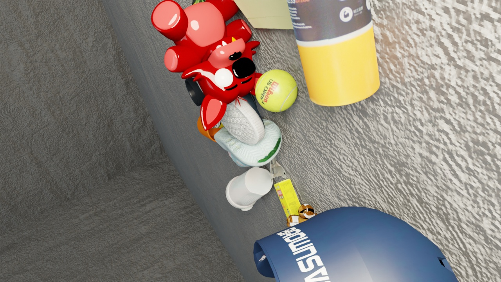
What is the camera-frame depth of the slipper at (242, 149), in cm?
76.0
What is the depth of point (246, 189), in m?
0.92
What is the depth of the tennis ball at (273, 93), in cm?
55.6
